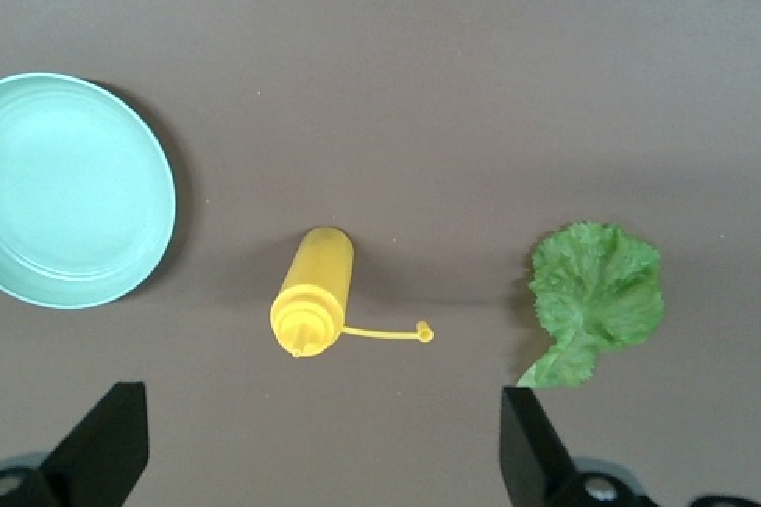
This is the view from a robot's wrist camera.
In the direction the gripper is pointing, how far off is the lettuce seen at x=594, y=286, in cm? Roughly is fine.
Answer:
Something like 34 centimetres.
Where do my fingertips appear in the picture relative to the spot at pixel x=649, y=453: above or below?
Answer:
The fingertips appear above the spot at pixel x=649, y=453 in the picture.
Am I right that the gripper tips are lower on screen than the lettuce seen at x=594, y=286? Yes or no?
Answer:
Yes.
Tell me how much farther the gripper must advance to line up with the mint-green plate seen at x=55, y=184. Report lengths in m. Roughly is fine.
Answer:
It's 0.35 metres.
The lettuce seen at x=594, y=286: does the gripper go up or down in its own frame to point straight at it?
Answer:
It's down in the gripper's frame.
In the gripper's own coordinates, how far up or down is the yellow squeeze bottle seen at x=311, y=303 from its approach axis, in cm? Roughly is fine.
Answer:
It's 4 centimetres down.
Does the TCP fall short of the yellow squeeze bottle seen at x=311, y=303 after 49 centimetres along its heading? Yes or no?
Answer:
no
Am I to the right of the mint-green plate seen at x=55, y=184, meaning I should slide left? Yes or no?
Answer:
yes
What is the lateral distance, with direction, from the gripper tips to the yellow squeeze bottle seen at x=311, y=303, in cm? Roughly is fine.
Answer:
Just about 2 centimetres to the left.
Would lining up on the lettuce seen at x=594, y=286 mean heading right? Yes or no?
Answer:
yes
